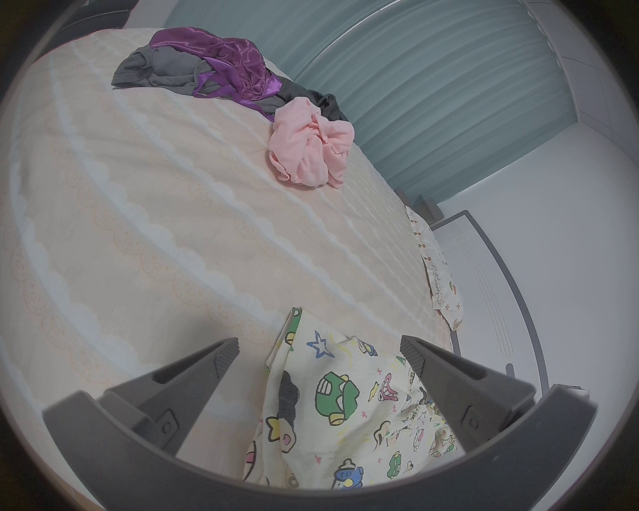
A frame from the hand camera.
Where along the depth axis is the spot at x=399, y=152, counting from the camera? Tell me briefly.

The depth of the spot at x=399, y=152 is 123.0 centimeters.

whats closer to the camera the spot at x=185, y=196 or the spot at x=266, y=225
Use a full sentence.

When the spot at x=185, y=196 and the spot at x=266, y=225 are compared by distance to the camera, the closer is the spot at x=185, y=196.

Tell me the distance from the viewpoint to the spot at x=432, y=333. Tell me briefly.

The camera depth at the spot at x=432, y=333 is 46.9 centimeters.

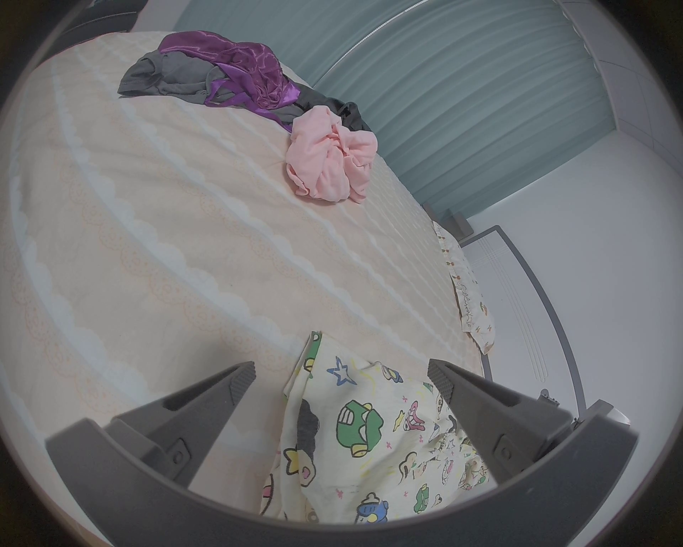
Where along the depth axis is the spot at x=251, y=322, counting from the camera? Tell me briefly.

The depth of the spot at x=251, y=322 is 12.7 centimeters.

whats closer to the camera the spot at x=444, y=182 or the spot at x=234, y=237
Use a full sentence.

When the spot at x=444, y=182 and the spot at x=234, y=237 are compared by distance to the camera, the closer is the spot at x=234, y=237.

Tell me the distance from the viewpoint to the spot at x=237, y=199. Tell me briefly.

The camera depth at the spot at x=237, y=199 is 16.0 centimeters.

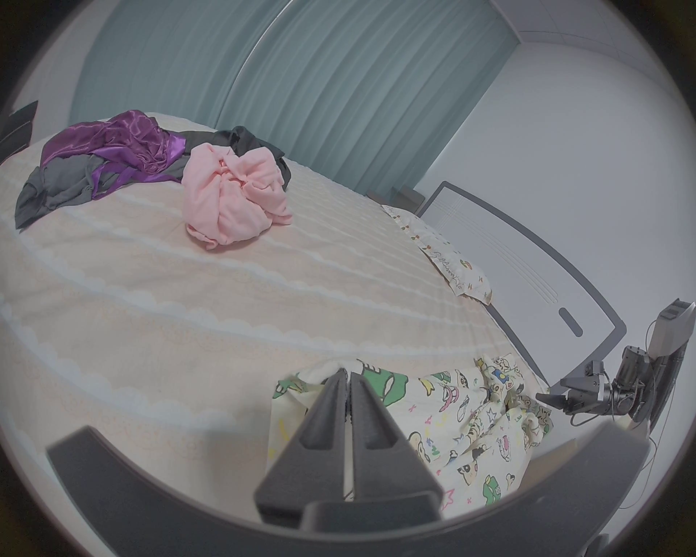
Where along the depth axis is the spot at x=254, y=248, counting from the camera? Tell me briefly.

The depth of the spot at x=254, y=248 is 23.4 centimeters.

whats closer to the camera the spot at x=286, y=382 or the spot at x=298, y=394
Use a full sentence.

When the spot at x=286, y=382 and the spot at x=298, y=394 are compared by distance to the camera, the closer is the spot at x=298, y=394.

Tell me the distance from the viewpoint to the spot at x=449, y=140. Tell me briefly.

The camera depth at the spot at x=449, y=140 is 130.1 centimeters.

